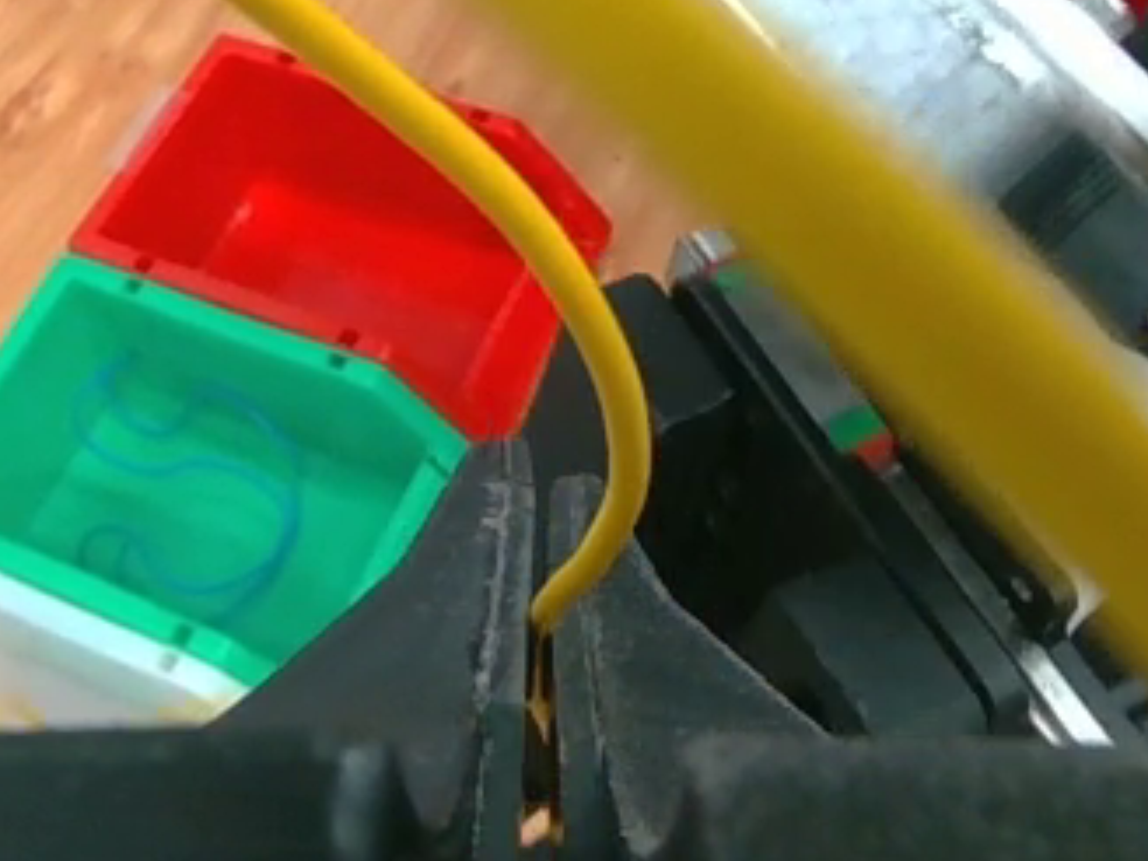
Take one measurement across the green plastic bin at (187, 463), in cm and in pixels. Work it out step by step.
True size: about 11.9 cm
Opposite edges: (112, 622), (250, 320)
Size in the image = sqrt((250 - 112)^2 + (622 - 320)^2) = 332 px
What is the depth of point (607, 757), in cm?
7.7
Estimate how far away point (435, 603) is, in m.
0.102
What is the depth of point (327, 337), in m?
0.556
